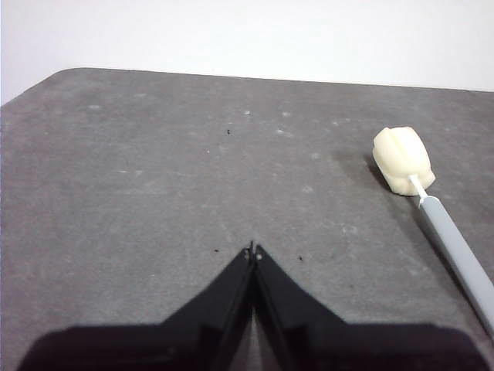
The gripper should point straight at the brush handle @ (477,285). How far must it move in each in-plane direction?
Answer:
Adjust 16.9 cm right and 9.1 cm down.
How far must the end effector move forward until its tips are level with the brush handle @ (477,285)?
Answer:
10.7 cm.
